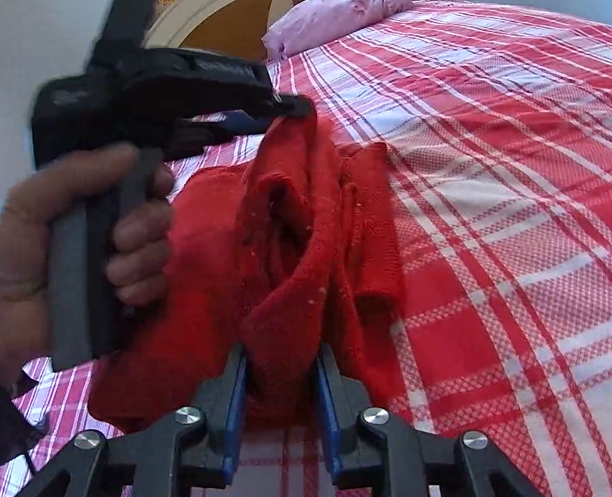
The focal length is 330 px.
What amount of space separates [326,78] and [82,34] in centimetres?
171.6

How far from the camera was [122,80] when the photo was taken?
0.366 feet

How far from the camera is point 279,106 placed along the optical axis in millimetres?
200

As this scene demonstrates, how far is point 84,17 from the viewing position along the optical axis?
121.5 cm

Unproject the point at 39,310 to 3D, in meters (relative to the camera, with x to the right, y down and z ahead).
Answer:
(-0.122, 0.027, 0.116)

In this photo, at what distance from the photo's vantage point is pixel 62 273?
0.395 ft

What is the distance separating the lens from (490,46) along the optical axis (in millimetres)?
369

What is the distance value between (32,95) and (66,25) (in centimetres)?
54.3

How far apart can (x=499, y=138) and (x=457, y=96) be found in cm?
10.6

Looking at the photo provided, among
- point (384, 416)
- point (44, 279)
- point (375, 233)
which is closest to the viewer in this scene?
point (384, 416)

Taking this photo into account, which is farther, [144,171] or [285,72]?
[285,72]

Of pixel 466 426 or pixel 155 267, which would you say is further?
pixel 155 267

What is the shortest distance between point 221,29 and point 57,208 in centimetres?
164.8

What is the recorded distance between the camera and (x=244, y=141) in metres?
0.522

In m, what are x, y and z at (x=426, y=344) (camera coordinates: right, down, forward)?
(0.052, 0.040, 0.132)

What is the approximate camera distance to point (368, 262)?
0.170m

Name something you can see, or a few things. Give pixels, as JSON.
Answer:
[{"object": "thin black cable", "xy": [27, 456]}]

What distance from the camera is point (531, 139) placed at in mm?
199
